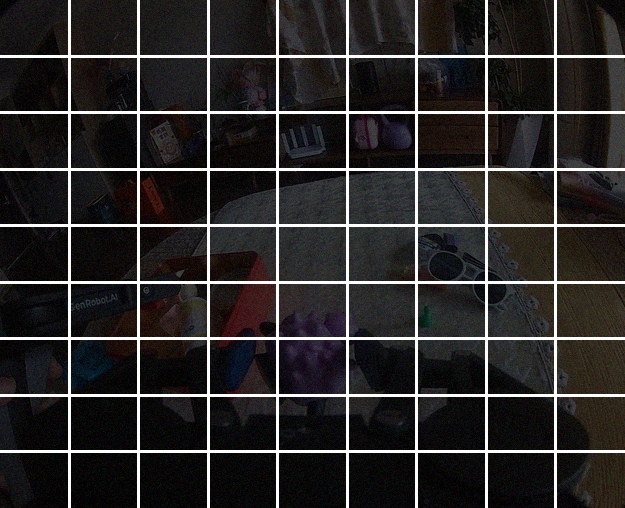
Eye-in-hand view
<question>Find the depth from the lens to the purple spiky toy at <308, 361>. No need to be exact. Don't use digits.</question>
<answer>twelve centimetres</answer>
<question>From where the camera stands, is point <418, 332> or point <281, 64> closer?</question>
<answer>point <418, 332></answer>
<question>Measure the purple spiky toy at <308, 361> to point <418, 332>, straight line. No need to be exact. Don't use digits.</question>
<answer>twenty-two centimetres</answer>
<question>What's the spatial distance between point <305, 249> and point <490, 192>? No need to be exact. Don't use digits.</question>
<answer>thirty-seven centimetres</answer>
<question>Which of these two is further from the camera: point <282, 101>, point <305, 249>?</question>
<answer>point <282, 101></answer>
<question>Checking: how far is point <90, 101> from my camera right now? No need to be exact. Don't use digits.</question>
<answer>one hundred eighty-eight centimetres</answer>
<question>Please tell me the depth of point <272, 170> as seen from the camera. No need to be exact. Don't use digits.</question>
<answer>two hundred four centimetres</answer>
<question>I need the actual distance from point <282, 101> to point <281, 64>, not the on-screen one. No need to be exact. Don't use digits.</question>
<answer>twenty-seven centimetres</answer>
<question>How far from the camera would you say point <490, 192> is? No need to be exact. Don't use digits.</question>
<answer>forty-six centimetres</answer>
